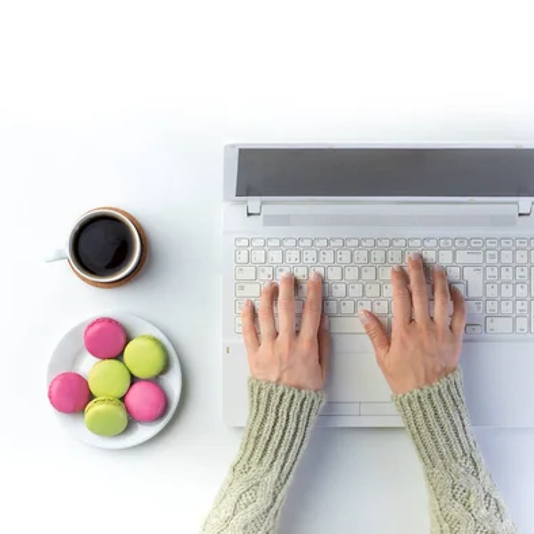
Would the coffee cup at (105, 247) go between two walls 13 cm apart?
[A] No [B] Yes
B
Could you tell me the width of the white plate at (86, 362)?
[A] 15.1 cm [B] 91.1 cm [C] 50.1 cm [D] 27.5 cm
A
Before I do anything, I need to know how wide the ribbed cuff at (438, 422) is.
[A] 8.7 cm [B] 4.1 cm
A
